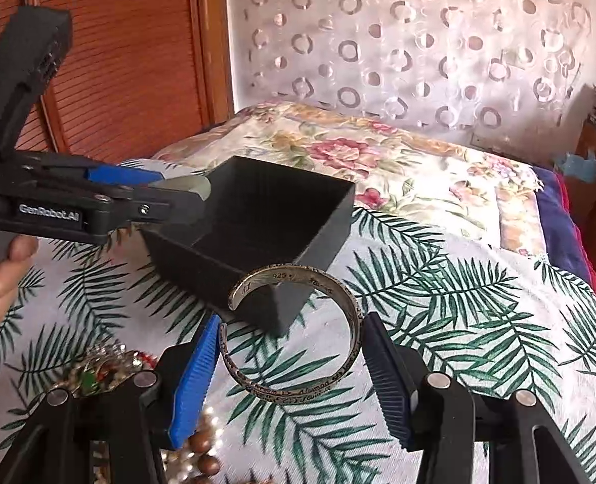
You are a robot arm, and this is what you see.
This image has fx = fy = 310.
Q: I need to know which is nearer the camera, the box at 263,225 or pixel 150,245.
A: pixel 150,245
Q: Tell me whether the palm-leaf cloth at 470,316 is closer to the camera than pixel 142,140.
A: yep
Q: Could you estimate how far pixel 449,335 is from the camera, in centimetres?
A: 20 cm
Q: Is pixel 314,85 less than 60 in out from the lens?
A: nope
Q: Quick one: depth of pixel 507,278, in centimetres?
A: 24 cm
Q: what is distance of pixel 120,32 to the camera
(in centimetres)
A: 74 cm
